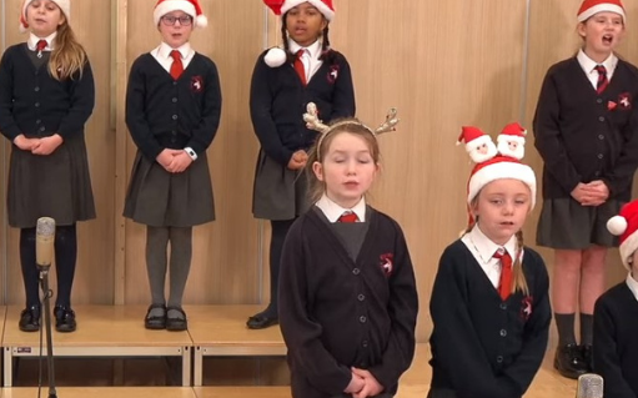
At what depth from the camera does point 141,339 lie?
4.82m

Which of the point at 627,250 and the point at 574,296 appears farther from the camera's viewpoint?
the point at 574,296

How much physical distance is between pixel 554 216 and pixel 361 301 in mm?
2069

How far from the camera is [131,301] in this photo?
18.2 feet

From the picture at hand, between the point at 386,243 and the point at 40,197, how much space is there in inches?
80.2

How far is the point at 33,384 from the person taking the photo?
488 centimetres

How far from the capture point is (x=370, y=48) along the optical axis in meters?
5.61

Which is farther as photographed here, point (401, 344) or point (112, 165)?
point (112, 165)

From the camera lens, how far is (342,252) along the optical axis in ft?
10.7

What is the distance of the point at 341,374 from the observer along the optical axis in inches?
126

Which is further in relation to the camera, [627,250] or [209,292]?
[209,292]

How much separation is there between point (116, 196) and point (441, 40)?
1.64 meters

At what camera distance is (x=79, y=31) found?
17.7 feet

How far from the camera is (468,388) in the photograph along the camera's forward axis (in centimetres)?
326

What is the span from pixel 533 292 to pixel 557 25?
259 centimetres

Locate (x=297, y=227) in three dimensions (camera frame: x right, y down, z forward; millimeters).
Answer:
(-57, 77, 3285)

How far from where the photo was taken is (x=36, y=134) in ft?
15.9

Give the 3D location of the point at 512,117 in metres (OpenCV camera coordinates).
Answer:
(0.88, -0.37, 5.72)

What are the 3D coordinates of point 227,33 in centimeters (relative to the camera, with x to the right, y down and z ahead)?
(-41, -75, 551)

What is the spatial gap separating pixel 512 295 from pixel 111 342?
1.98m

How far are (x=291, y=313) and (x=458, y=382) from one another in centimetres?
48
